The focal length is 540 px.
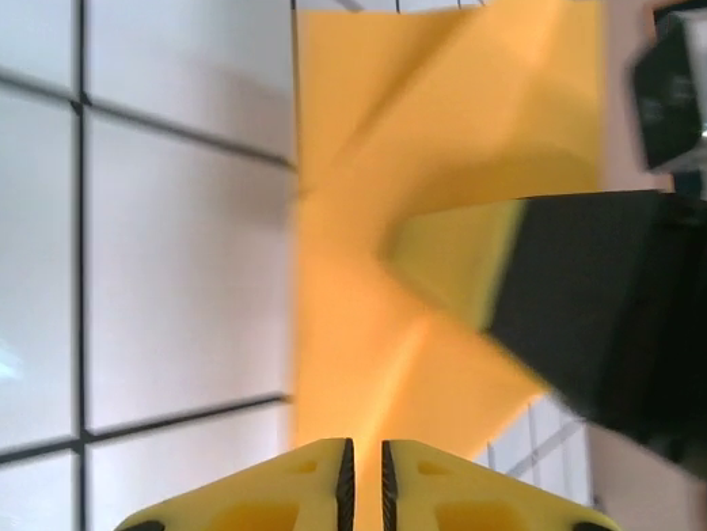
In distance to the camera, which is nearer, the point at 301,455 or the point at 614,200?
the point at 301,455

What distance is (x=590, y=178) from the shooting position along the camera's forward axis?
0.175 m

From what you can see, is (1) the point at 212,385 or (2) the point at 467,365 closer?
(2) the point at 467,365

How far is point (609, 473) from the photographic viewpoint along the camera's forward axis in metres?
0.671

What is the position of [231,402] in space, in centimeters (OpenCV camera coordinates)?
(-4.5, 5.1, 19.9)

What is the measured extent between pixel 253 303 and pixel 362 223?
7.2cm

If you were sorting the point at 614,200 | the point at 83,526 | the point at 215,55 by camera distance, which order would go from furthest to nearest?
the point at 215,55 > the point at 83,526 > the point at 614,200

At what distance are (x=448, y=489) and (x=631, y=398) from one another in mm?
82

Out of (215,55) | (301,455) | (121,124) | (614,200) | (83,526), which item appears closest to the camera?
(301,455)

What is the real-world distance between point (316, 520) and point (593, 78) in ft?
0.554

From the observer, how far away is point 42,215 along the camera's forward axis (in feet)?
0.494

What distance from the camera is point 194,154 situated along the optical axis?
0.196 metres

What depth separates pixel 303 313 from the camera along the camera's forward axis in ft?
0.528

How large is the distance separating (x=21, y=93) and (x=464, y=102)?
12.7 cm

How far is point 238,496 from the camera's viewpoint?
0.234 feet

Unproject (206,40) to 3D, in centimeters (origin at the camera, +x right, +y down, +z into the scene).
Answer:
(-5.6, -8.6, 20.6)

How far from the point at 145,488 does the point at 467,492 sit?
0.132 meters

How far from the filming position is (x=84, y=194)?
0.161m

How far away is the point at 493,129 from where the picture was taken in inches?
6.63

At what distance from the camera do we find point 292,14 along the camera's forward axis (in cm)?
25.0

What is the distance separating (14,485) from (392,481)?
0.116m

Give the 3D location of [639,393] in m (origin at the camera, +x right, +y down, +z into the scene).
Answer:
(0.072, 0.032, 0.132)

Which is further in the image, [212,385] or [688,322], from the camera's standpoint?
[212,385]
